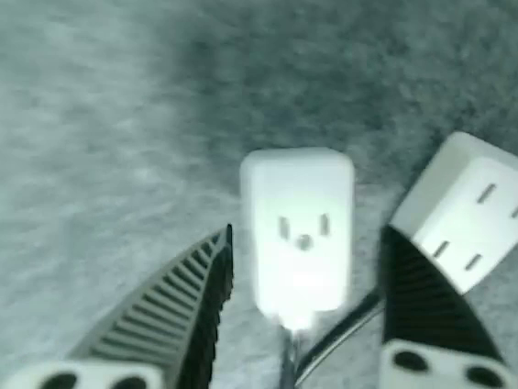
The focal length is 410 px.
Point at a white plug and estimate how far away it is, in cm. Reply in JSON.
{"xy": [475, 201], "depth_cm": 12.0}
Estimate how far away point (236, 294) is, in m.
0.158
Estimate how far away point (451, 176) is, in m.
0.121
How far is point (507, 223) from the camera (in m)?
0.124
